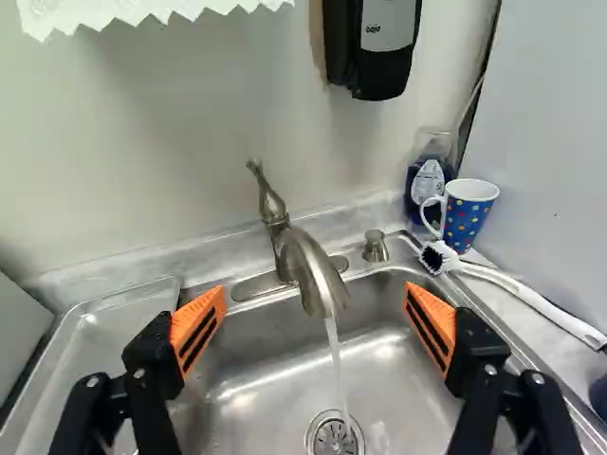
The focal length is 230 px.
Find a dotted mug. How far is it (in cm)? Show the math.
Pixel: (469, 198)
Opposite edges: (434, 196), (483, 222)
Apparent size = sqrt((483 - 434)**2 + (222 - 196)**2) = 55 px
Physical size ~ 10.3 cm
Depth = focal length * physical size / apparent size = 230 * 10.3 / 55 = 43.1 cm
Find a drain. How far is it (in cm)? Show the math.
Pixel: (325, 435)
Opposite edges: (306, 431), (361, 431)
Apparent size = 361 - 306 = 55 px
Physical size ~ 11.1 cm
Depth = focal length * physical size / apparent size = 230 * 11.1 / 55 = 46.4 cm
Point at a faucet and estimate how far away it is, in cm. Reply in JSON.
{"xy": [302, 261], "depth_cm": 25.3}
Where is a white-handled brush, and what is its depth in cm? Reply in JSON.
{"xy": [437, 256], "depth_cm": 43.9}
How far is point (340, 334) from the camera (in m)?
0.544
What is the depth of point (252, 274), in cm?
52.4
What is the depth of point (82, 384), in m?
0.096
